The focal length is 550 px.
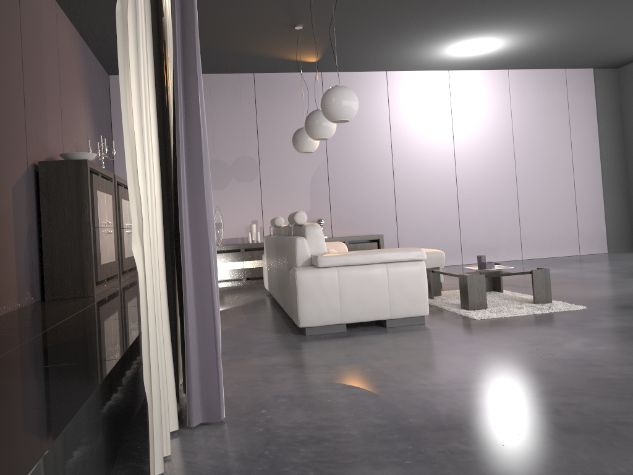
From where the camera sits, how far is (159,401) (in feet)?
5.56

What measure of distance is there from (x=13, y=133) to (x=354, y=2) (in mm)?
3472

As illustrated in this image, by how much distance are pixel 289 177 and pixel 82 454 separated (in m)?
6.64

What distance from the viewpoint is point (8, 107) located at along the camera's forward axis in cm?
379

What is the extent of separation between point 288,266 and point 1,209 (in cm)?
194

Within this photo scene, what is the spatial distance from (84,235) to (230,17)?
113 inches

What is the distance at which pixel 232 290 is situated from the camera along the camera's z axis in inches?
267

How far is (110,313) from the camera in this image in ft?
10.6

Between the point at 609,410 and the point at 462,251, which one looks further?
the point at 462,251

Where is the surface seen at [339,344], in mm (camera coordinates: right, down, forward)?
(139, 825, 3377)

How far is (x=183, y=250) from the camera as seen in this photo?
2.05 meters

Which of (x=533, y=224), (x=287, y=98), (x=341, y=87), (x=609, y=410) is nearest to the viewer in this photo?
(x=609, y=410)

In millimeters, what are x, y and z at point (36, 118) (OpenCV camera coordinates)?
(-2239, -736, 4383)

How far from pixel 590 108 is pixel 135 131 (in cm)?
882

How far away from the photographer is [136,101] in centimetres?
172

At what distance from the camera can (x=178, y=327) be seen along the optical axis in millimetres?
2643

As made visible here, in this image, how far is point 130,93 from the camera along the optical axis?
5.44 ft

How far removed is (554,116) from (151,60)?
8055 mm

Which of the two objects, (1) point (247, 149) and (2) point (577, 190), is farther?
(2) point (577, 190)

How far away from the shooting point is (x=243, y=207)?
7.83 metres

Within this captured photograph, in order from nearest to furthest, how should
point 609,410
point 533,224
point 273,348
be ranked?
point 609,410 < point 273,348 < point 533,224

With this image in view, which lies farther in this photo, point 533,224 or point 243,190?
point 533,224

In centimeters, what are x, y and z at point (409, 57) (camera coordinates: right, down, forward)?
(130, -214, 766)
